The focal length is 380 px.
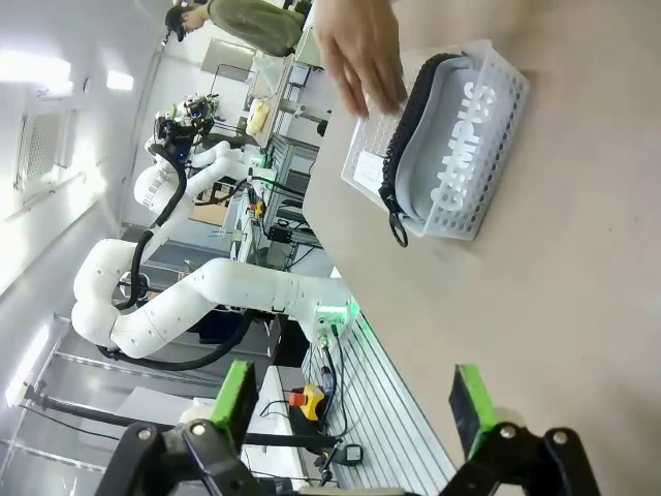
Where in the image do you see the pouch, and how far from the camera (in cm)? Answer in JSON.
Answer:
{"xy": [454, 150], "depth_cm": 35.3}

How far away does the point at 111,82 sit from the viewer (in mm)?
3723

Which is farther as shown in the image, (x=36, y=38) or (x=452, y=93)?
(x=36, y=38)

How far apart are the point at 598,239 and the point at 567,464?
25.2cm

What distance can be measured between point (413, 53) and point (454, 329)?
53.0 cm

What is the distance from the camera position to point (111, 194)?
4.48 metres

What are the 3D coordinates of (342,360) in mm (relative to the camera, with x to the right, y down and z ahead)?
(44, 249, 915)

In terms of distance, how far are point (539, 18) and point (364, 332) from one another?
75.2cm

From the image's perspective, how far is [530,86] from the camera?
0.34 m

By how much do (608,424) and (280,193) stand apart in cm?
222.5

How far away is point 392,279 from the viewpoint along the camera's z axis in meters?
0.64

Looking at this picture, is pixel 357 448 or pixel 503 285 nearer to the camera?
pixel 503 285

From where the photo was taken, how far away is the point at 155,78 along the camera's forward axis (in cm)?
454.1

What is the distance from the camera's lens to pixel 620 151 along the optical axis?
0.752ft

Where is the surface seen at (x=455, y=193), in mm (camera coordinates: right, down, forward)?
(135, -68, 368)

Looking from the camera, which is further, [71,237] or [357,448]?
[71,237]

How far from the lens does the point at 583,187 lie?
0.890 ft

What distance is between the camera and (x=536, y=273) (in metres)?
0.32

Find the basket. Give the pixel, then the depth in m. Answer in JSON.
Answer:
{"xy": [508, 97], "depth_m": 0.332}
